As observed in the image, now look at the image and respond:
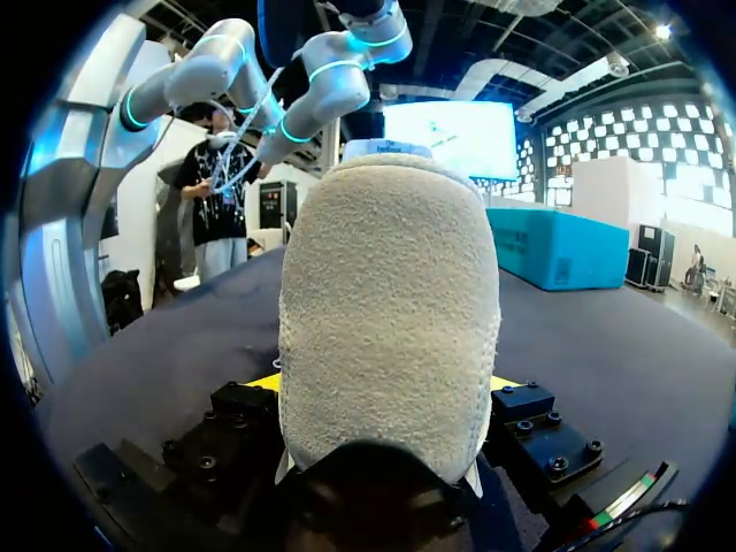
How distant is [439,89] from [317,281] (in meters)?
6.079

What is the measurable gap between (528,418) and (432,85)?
6.002 meters

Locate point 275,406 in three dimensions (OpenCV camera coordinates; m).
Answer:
(-0.039, 0.045, 0.073)

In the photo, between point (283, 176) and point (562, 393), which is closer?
point (562, 393)

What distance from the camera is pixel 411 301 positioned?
5.5 cm

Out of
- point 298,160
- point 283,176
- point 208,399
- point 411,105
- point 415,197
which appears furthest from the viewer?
point 298,160

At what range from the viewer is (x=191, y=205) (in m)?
1.865

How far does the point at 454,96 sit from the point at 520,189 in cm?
300.1

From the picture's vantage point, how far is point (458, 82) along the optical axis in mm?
3789

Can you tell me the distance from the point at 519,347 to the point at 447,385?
187mm

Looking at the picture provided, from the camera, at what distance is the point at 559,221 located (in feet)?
1.050

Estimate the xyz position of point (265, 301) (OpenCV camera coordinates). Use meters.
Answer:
(-0.161, 0.026, 0.301)

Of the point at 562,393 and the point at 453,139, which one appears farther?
the point at 453,139

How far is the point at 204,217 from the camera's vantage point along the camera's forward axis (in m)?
0.988

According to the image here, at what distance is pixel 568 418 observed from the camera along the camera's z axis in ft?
0.344

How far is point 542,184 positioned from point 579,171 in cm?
127.1

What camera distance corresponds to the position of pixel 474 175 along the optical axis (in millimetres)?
1509

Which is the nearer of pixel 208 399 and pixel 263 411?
pixel 263 411

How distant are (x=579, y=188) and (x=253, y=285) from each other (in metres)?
6.232

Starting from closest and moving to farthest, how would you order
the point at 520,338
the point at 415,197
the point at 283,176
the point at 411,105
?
the point at 415,197
the point at 520,338
the point at 411,105
the point at 283,176

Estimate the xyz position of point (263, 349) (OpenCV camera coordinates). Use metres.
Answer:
(-0.107, 0.059, 0.192)

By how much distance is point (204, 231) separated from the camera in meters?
1.012

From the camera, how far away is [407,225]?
0.186 ft
